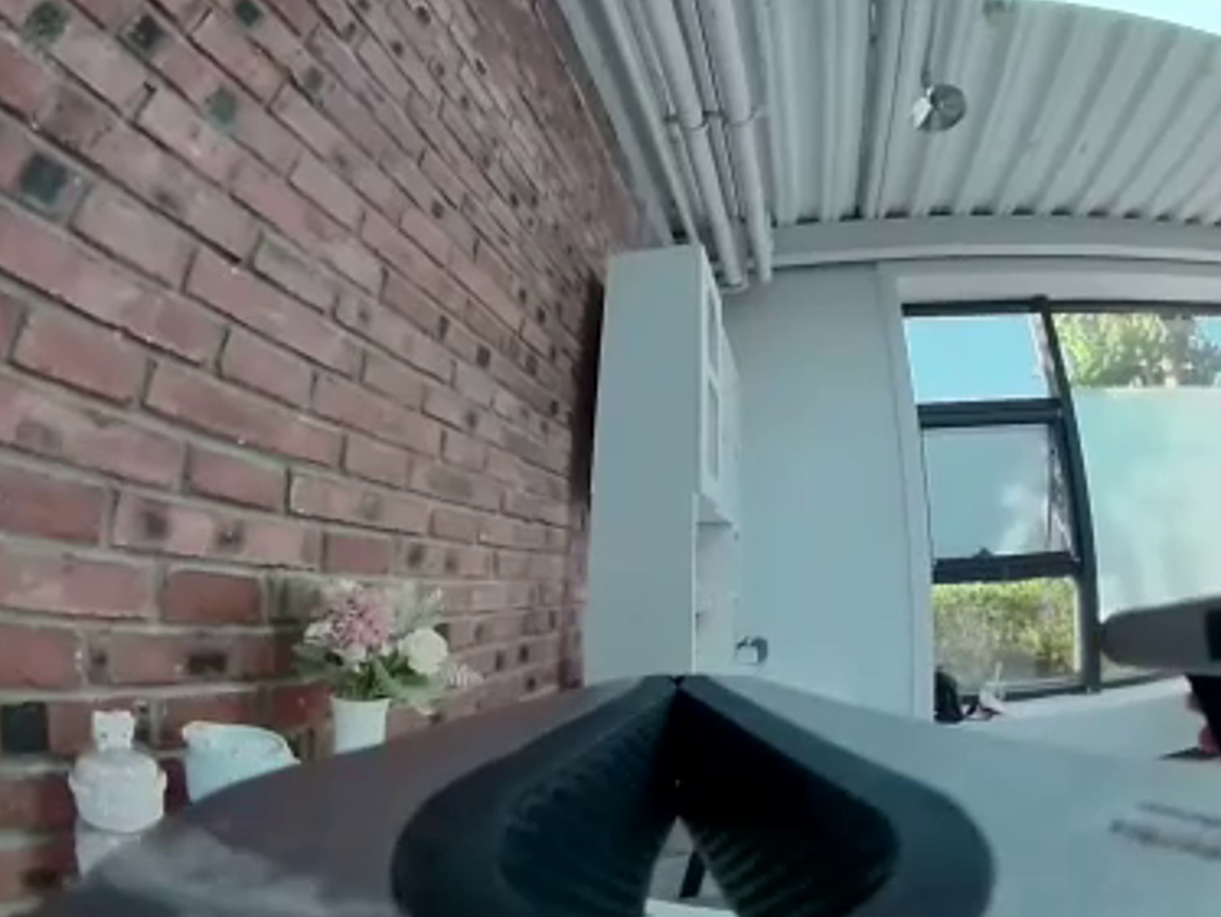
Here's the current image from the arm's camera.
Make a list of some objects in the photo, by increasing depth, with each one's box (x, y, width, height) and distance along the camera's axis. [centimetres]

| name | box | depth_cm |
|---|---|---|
| white flower vase | [330, 695, 62, 59] | 38.1 |
| white cabinet | [584, 248, 157, 434] | 104.1 |

